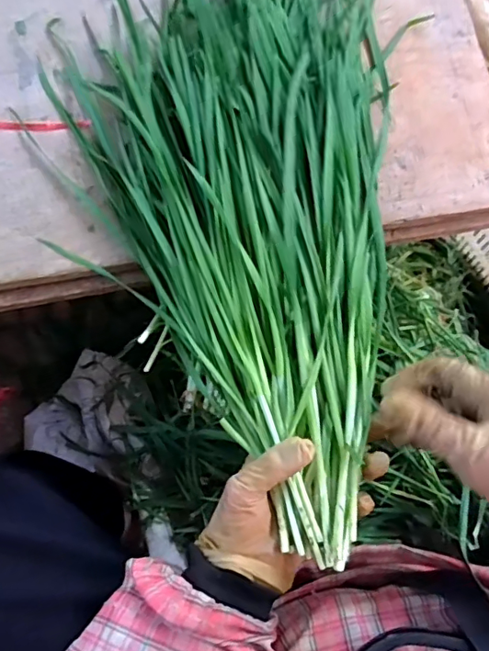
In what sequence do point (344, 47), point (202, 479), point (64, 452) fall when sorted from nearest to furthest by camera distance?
1. point (344, 47)
2. point (202, 479)
3. point (64, 452)

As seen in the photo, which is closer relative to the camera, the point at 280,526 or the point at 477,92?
the point at 280,526

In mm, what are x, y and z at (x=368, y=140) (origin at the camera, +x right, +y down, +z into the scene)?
(106, -156, 467)

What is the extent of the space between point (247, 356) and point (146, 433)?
0.296 m

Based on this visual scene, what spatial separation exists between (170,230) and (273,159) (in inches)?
3.80

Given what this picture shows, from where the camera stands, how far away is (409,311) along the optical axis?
0.542m

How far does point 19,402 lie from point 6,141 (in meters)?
0.442

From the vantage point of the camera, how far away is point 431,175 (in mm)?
466

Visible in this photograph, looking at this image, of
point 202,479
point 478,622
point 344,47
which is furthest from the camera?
point 202,479

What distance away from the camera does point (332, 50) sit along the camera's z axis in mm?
477

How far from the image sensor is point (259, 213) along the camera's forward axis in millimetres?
386

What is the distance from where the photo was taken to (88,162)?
0.459 meters

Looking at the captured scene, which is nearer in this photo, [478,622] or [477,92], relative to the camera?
[478,622]

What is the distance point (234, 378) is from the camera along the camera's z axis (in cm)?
34.5

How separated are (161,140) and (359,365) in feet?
0.776

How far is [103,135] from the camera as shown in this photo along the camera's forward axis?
44.5cm

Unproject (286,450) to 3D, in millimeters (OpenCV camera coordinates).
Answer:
(25, 76, 302)

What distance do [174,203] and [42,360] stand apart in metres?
0.492

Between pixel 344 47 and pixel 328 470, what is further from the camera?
pixel 344 47

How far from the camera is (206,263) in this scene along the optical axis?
37.5cm

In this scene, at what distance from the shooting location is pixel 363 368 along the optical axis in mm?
354

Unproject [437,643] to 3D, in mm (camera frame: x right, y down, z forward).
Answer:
(114, 188, 279)

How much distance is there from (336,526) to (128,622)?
143 millimetres
